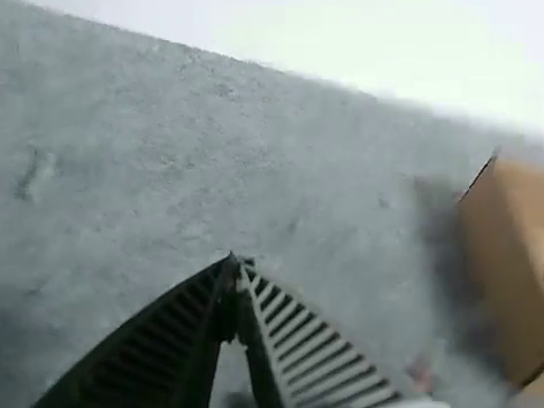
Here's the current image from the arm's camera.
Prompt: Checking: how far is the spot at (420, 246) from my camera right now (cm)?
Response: 32.1 centimeters

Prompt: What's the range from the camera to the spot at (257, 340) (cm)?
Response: 10.6 centimeters

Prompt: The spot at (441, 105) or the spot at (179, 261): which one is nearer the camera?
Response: The spot at (179, 261)

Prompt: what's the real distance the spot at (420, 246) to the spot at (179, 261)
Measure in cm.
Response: 15.0 centimeters

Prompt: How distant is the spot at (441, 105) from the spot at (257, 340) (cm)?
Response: 42.3 centimeters

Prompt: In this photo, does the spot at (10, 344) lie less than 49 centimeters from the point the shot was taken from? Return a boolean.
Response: True

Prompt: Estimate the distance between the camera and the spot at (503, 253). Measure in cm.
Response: 29.0 centimeters

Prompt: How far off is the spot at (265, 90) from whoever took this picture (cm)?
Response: 41.2 centimeters

